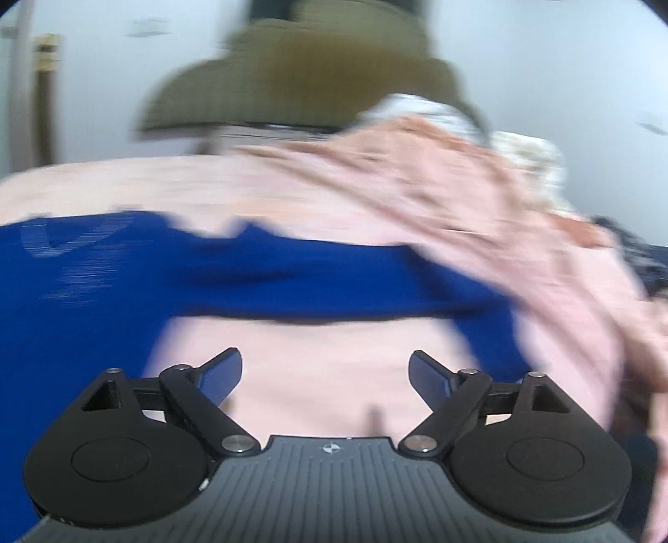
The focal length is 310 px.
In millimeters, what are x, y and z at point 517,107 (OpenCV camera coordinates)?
(1274, -1171, 1588)

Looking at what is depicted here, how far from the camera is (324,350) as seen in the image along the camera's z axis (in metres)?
0.215

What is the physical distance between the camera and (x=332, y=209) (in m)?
0.423

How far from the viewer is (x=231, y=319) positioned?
0.229m

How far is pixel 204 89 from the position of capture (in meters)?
1.140

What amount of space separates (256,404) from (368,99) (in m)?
1.637

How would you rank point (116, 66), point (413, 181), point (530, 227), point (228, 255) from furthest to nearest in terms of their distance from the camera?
point (116, 66) → point (413, 181) → point (530, 227) → point (228, 255)

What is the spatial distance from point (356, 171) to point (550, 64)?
1.930 meters

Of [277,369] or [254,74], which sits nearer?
[277,369]

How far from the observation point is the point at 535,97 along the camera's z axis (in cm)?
143.1

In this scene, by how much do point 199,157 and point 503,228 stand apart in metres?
0.624

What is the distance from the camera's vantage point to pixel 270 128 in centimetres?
130.0

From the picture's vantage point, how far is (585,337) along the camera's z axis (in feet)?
0.800

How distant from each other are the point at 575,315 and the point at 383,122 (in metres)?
0.638

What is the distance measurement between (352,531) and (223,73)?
154.0cm

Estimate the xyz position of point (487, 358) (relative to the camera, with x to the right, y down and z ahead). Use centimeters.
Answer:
(12.8, 6.4, 22.4)

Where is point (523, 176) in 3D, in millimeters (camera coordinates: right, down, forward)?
(400, -212, 525)

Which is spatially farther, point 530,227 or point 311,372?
point 530,227

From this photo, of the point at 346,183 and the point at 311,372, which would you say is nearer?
the point at 311,372

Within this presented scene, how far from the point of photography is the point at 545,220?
1.378ft

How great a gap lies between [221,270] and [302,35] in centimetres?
142.6

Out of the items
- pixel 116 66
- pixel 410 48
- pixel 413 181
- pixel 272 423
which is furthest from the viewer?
pixel 410 48

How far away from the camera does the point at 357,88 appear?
4.504ft
